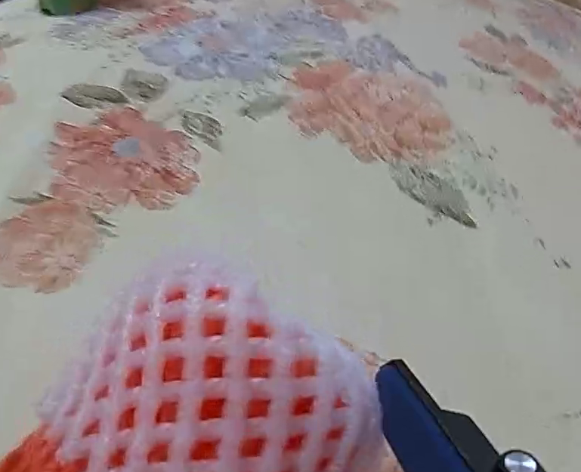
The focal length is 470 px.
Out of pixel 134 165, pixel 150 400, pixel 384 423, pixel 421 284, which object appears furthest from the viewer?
pixel 134 165

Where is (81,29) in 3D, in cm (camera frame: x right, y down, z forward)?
(-20.2, -21.4, 40.6)

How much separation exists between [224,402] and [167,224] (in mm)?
138

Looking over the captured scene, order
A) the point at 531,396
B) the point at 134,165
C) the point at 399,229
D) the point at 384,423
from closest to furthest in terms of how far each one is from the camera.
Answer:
the point at 384,423
the point at 531,396
the point at 399,229
the point at 134,165

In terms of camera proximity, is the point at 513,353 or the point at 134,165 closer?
the point at 513,353

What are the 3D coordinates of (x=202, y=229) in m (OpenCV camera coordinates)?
(-0.041, -0.003, 0.214)

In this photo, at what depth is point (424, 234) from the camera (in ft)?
0.73

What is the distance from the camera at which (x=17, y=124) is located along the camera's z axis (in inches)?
10.85

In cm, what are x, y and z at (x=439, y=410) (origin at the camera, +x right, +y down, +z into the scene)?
(3.4, 3.8, 9.5)

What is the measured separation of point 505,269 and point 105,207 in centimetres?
20.1

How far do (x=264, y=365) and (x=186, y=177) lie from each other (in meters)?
0.16

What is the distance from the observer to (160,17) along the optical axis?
1.393 ft

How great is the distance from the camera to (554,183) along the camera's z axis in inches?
10.33

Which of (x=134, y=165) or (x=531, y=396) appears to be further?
(x=134, y=165)

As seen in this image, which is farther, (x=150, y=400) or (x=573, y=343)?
(x=573, y=343)

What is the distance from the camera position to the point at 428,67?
36.3 centimetres

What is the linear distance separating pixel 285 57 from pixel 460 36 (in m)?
0.21

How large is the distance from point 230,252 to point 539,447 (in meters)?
0.16

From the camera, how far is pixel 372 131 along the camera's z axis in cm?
28.4

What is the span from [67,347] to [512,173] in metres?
0.26

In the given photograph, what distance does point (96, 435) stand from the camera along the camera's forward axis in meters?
0.09

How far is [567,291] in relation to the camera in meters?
0.20

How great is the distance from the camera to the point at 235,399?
0.301 ft
